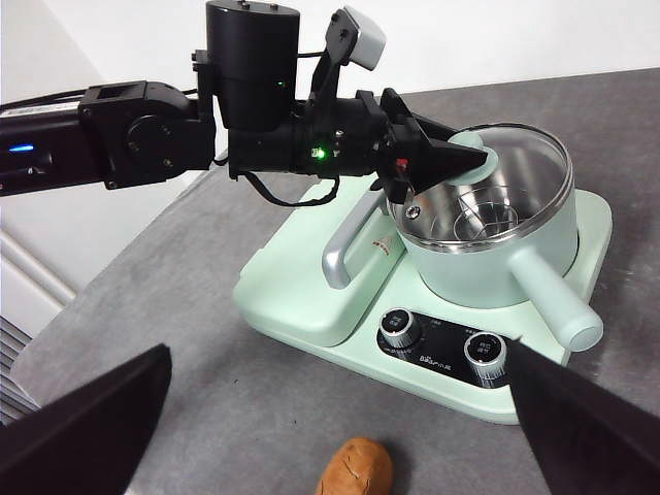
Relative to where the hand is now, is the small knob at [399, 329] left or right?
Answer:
Measured against the claw, the small knob at [399, 329] lies right.
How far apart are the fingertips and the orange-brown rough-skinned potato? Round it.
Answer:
Measured from the fingertips, the orange-brown rough-skinned potato is 29 centimetres away.
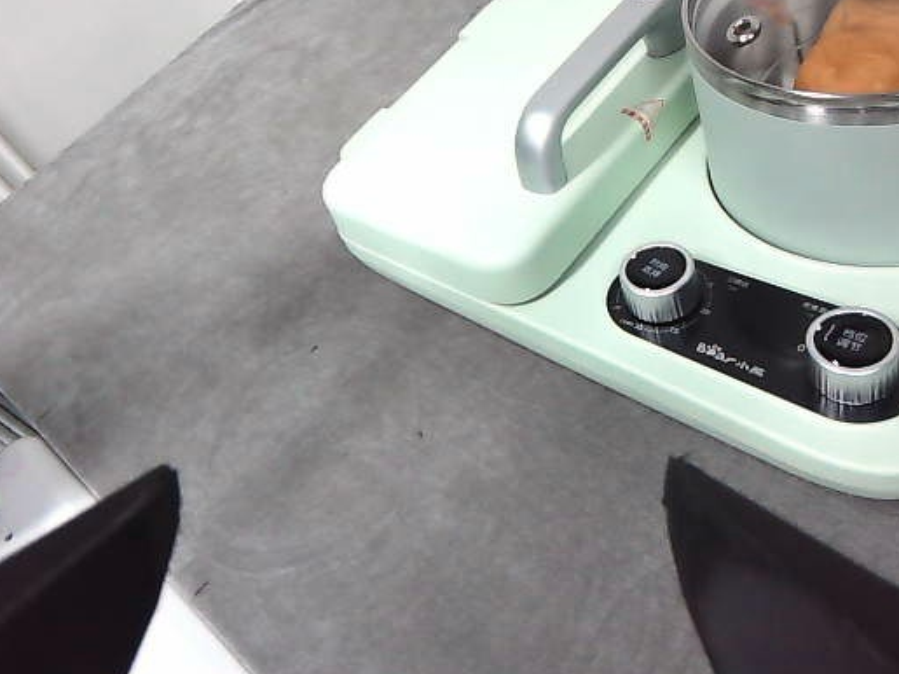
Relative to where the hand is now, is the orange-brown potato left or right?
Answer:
Measured against the claw, the orange-brown potato lies right.
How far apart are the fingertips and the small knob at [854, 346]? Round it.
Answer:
Measured from the fingertips, the small knob at [854, 346] is 24 centimetres away.
